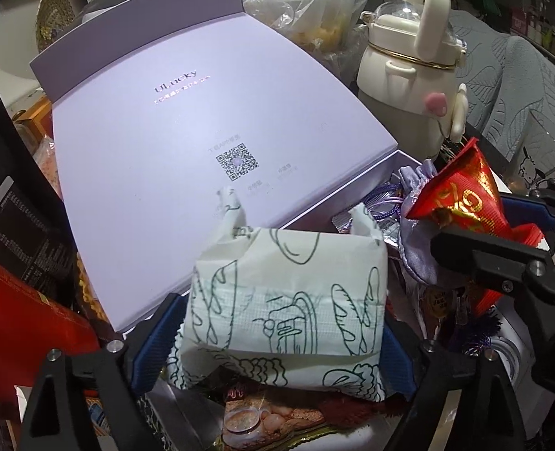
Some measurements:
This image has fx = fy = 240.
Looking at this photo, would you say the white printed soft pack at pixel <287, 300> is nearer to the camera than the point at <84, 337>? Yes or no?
yes
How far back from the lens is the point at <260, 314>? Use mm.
68 millimetres
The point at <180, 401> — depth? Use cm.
10.9 centimetres
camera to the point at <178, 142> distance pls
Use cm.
13.4 centimetres
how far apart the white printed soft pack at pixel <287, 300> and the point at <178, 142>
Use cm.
11.7 centimetres
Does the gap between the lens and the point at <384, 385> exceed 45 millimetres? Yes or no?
yes
